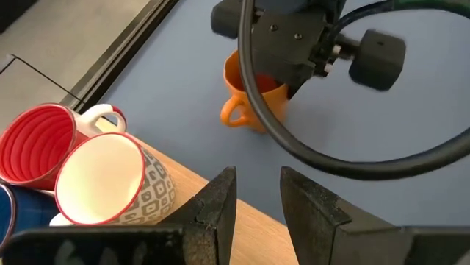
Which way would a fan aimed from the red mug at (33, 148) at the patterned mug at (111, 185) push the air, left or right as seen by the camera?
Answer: right
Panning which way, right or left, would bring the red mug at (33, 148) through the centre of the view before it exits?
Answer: left
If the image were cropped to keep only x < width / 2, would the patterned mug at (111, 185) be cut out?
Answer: no
